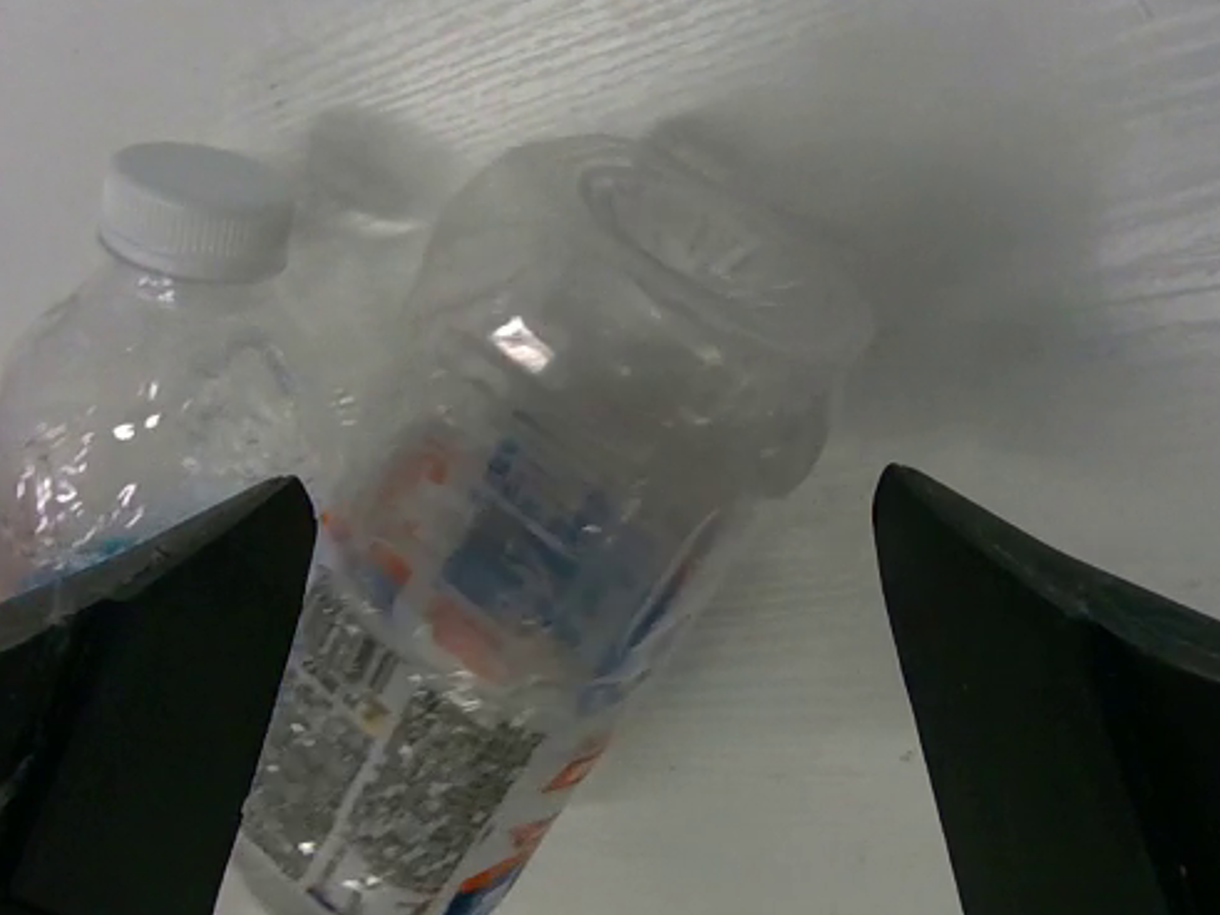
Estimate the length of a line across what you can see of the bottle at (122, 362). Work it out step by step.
True size: about 5.8 cm
Opposite edges: (2, 378), (291, 342)
Apparent size = sqrt((291 - 2)^2 + (378 - 342)^2) = 291 px
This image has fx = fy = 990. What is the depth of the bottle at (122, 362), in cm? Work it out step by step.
Depth = focal length * true size / apparent size = 990 * 5.8 / 291 = 19.7 cm
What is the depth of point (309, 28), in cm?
19.3
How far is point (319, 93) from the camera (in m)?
0.197
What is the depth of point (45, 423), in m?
0.193
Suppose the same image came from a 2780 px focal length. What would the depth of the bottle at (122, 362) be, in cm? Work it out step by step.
Depth = focal length * true size / apparent size = 2780 * 5.8 / 291 = 55.4 cm
